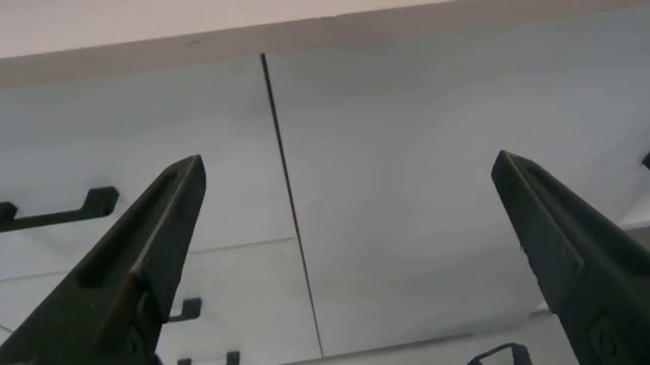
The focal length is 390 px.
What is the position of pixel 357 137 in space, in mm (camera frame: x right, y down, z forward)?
(25, -35, 301)

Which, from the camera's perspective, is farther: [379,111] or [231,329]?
[231,329]

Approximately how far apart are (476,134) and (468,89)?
5.3 centimetres

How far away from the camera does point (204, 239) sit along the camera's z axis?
0.382 meters

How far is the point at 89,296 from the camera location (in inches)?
2.93

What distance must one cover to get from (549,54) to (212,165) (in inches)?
10.02

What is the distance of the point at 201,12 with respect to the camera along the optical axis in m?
0.216

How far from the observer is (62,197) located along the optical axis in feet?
1.012

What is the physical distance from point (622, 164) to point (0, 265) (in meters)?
0.619

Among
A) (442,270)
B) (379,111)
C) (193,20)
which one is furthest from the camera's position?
(442,270)

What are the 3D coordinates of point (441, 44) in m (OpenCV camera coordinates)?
(0.073, -0.087, 0.244)

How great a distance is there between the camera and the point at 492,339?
84.7 cm

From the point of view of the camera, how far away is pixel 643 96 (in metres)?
0.315

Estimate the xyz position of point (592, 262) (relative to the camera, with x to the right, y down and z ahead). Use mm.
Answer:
(57, 17, 82)

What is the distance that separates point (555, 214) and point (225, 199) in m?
0.281

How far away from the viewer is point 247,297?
0.501 m

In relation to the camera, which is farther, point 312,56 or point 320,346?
point 320,346

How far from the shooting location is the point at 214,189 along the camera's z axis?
326mm

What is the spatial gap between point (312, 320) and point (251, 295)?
139 mm

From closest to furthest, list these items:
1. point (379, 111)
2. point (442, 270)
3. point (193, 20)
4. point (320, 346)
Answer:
1. point (193, 20)
2. point (379, 111)
3. point (442, 270)
4. point (320, 346)

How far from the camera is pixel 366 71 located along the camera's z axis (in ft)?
0.830

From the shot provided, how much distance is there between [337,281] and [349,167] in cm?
21.9

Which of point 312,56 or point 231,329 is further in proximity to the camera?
point 231,329
